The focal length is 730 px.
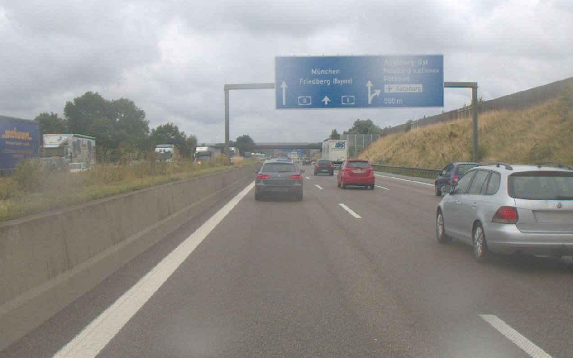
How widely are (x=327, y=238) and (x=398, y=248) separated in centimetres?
176

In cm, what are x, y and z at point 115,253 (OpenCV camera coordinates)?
(-227, 94, 974)

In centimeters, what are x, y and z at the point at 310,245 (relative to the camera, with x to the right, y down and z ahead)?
(42, 112, 1293)

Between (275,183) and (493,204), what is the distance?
1419 cm

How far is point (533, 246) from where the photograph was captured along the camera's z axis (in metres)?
9.21

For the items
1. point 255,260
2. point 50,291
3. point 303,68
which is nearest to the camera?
point 50,291

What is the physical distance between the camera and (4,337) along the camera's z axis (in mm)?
5705

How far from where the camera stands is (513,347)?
240 inches

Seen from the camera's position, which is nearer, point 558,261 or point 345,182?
point 558,261

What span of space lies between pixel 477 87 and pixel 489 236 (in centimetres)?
5288

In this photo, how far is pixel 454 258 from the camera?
1153 centimetres

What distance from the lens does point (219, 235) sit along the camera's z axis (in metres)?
14.4

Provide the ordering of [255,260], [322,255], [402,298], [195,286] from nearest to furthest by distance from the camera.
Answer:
[402,298] < [195,286] < [255,260] < [322,255]

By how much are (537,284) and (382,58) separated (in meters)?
52.9

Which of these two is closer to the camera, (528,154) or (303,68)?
(528,154)

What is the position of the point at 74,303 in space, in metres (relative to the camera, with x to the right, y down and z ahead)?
(-2.19, 1.22, 7.65)

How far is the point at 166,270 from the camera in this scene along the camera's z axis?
1001cm

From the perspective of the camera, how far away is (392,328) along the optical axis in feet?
22.0

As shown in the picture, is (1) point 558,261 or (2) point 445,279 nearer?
(1) point 558,261

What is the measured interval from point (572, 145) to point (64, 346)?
44.5 metres

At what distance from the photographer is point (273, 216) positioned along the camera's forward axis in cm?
1943

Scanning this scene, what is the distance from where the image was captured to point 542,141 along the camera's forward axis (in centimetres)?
5322

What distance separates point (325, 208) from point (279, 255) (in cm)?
1085
